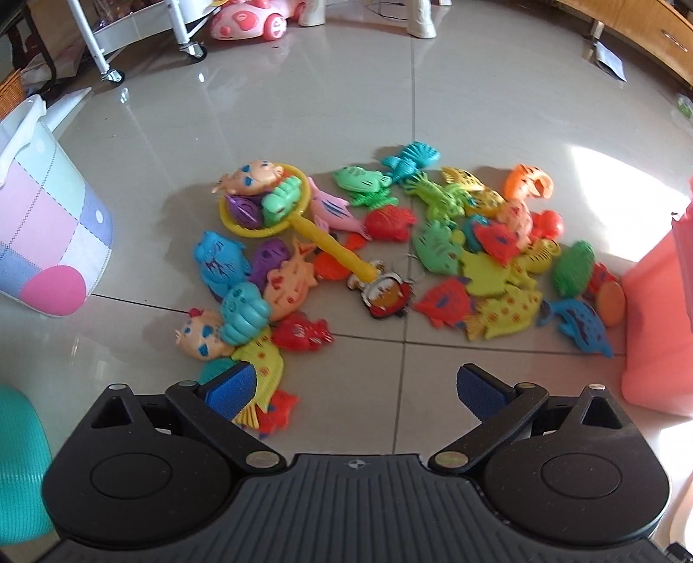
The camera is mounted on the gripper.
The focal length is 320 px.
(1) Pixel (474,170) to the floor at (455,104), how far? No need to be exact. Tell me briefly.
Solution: ~0.13 meters
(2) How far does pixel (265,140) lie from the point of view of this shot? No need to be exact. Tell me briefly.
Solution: 0.34 meters, roughly.
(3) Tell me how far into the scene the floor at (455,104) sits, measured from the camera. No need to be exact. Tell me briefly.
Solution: About 0.37 meters.
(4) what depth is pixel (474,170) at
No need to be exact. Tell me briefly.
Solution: I'd estimate 0.32 meters.
